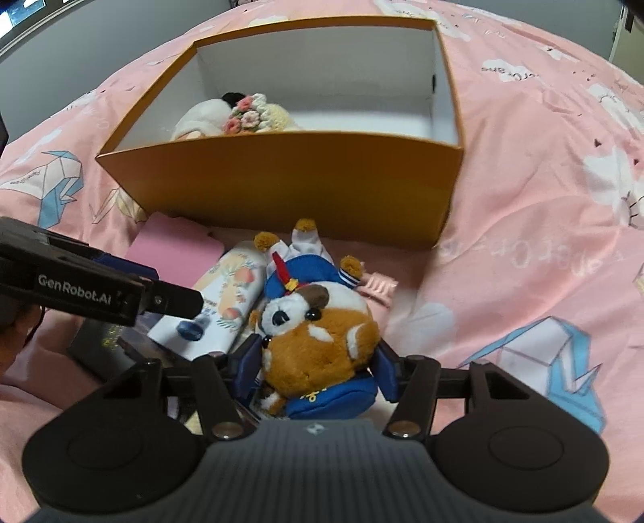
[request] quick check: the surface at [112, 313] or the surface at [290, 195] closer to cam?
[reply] surface at [112, 313]
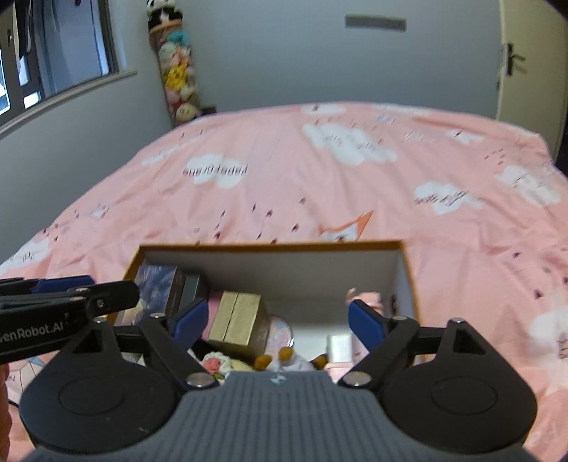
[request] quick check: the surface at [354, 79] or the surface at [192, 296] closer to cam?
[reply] surface at [192, 296]
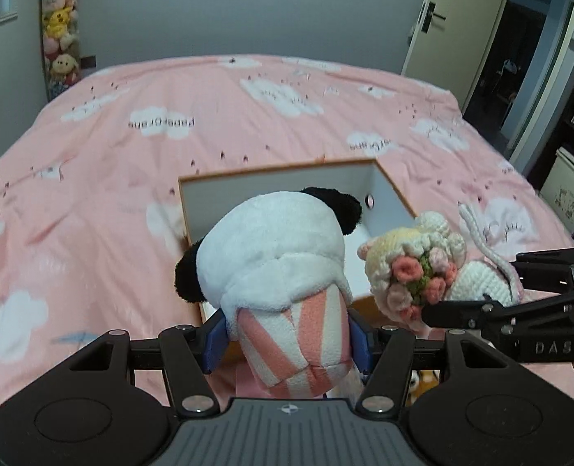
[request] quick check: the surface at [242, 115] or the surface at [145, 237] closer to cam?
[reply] surface at [145, 237]
